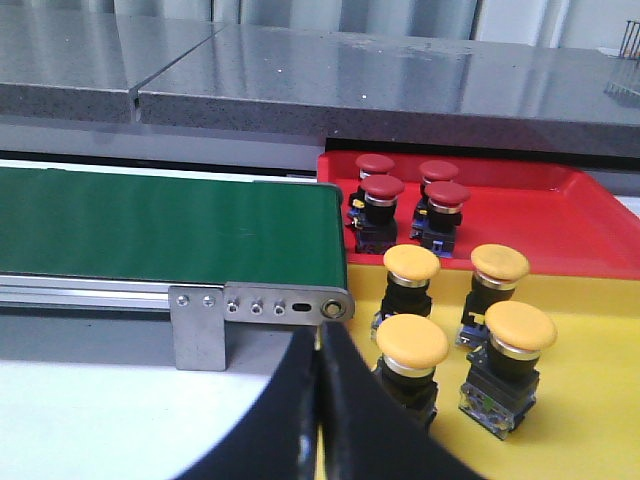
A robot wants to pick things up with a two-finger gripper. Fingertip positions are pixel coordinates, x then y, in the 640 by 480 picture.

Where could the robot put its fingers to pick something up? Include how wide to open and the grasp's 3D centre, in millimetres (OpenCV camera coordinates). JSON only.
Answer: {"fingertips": [[458, 339], [564, 380]], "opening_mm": 60, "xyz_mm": [113, 77, 292]}

